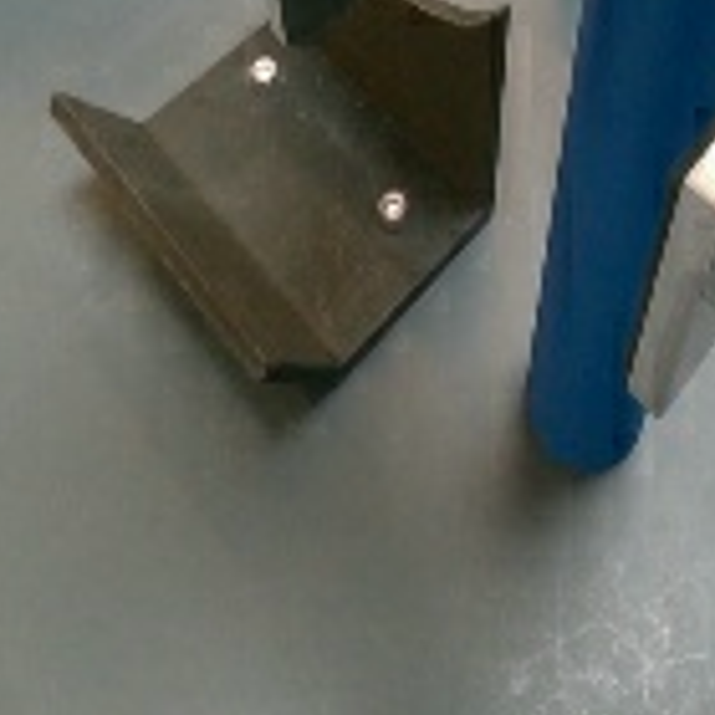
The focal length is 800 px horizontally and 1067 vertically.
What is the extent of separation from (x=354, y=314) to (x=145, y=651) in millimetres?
103

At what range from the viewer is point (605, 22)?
0.16m

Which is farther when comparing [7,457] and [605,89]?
[7,457]

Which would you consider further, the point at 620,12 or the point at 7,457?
the point at 7,457

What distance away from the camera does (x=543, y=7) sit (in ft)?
1.13

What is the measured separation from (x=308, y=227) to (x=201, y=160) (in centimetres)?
5.0

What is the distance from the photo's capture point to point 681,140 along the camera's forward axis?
16.5cm

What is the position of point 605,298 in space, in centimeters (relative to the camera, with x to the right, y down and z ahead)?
(6.5, -1.2, 20.4)

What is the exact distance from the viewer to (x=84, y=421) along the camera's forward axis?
276mm

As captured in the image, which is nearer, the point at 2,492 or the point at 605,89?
the point at 605,89

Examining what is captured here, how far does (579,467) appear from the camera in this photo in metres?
0.25

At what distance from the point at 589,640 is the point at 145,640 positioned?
0.431 feet

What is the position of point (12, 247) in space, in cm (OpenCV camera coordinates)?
(-12.7, -3.1, 30.7)

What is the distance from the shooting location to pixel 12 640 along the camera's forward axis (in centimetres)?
24.7

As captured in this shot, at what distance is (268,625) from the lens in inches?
9.57

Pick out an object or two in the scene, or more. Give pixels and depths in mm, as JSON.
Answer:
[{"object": "block", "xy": [600, 191], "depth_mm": 185}]

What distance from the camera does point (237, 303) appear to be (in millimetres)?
252

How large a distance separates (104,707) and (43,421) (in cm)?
7.8
